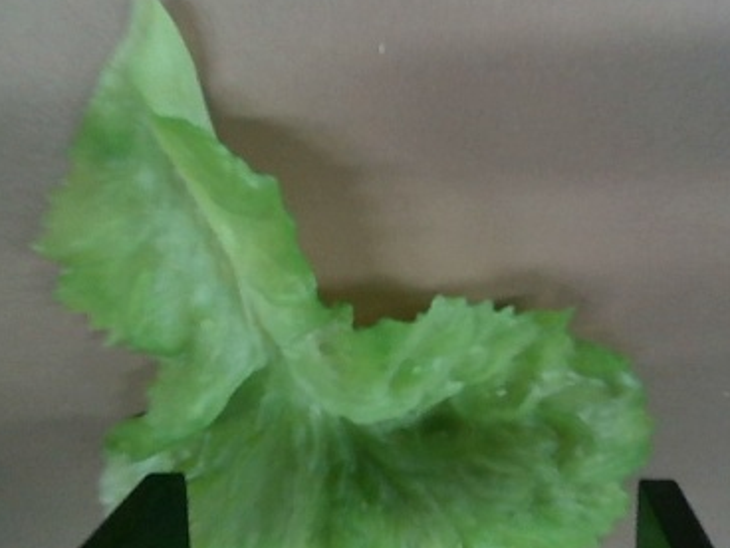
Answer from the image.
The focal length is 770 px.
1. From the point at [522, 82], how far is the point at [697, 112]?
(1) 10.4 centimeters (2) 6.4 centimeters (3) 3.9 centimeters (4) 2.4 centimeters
3
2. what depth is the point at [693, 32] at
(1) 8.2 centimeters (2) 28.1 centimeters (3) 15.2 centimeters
3
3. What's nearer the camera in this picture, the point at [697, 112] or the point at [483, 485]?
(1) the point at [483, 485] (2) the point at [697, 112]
2
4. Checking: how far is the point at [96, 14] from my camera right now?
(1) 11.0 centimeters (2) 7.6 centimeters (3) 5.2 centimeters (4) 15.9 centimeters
4
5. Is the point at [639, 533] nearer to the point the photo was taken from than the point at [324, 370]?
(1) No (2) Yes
2
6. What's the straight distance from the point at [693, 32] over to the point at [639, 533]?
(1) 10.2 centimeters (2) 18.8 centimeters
1
